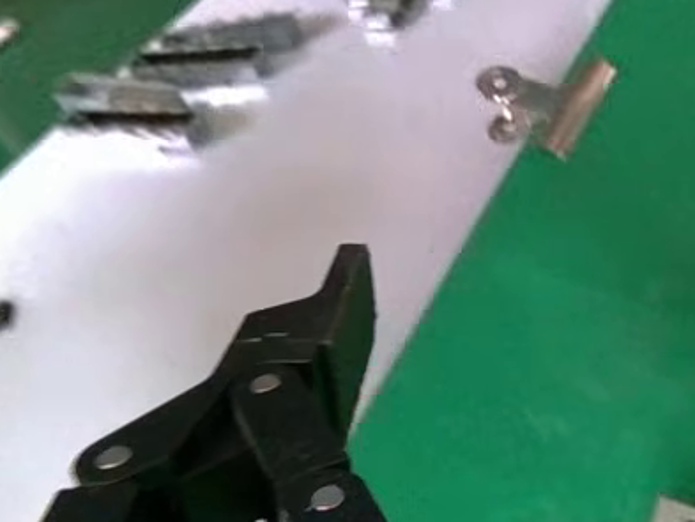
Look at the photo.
please estimate depth for point (579, 144)
Report lengths in inches. Leave out the unit.
15.1
Farther one, point (614, 437) or point (649, 55)?
point (649, 55)
Is point (455, 450) or point (315, 156) the nearer one?
point (455, 450)
How far does the camera sit from point (628, 305)? Report lengths in inches. Leave out the unit.
12.4
I'd like the distance from the camera to point (450, 505). Report lengths in inches. Leave out the unit.
11.3
